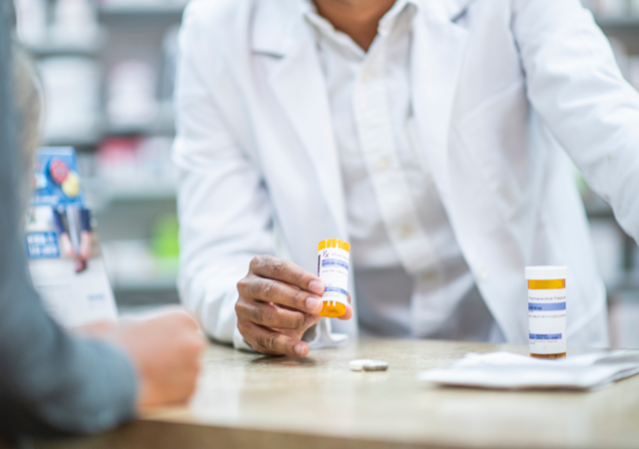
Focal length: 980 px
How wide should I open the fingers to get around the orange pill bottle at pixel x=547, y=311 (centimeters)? about 3.2 cm
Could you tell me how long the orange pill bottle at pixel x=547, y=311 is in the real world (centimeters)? about 8.0 cm
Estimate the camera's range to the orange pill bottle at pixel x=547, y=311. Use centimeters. about 85.3 cm
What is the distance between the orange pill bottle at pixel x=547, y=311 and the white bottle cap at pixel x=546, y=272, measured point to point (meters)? about 0.036 m
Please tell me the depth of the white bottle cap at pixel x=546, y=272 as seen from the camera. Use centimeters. about 84.4 cm
